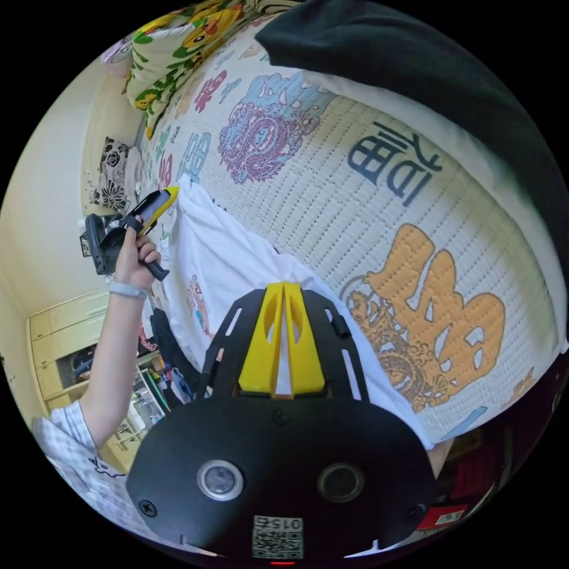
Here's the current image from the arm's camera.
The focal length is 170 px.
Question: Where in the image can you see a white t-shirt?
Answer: (236,267)

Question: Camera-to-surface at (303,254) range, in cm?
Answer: 14.2 cm.

